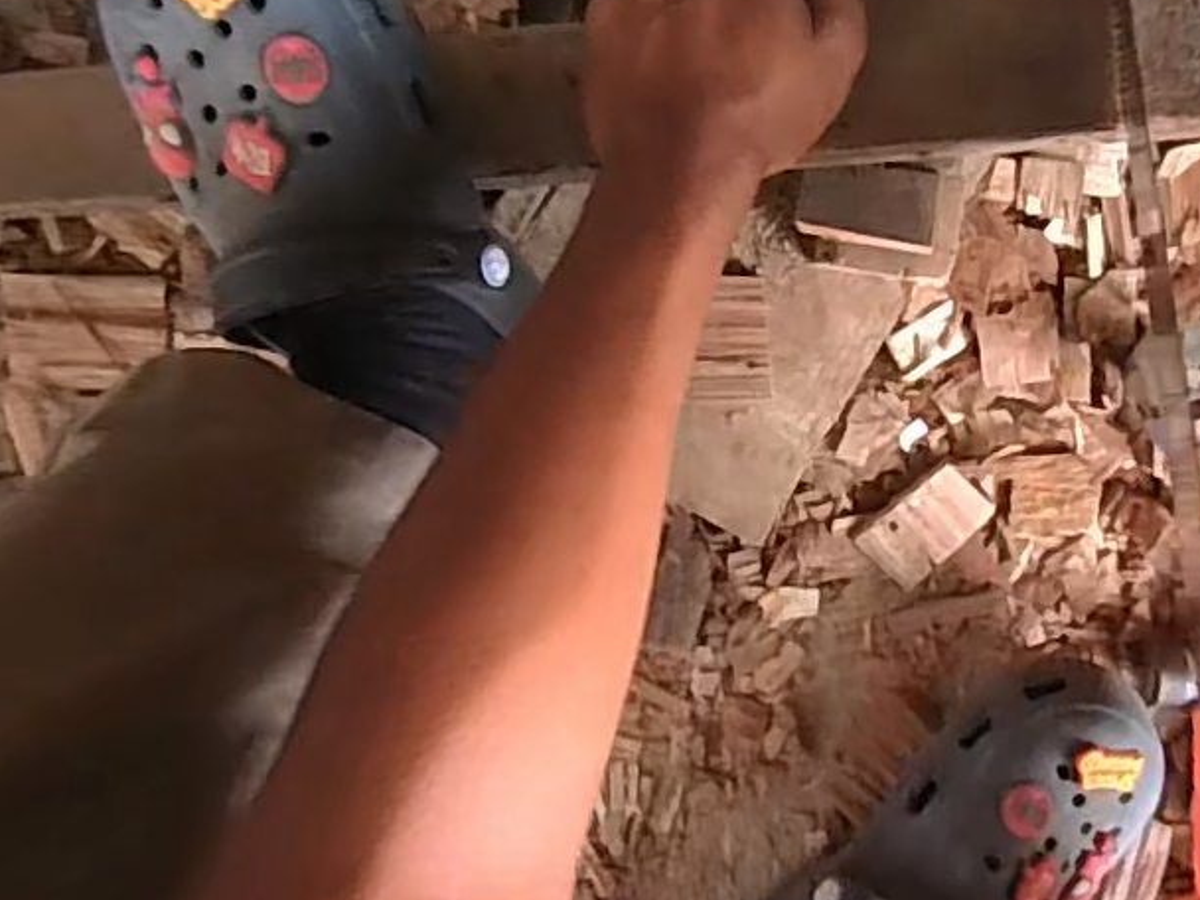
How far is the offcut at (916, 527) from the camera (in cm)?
55.3
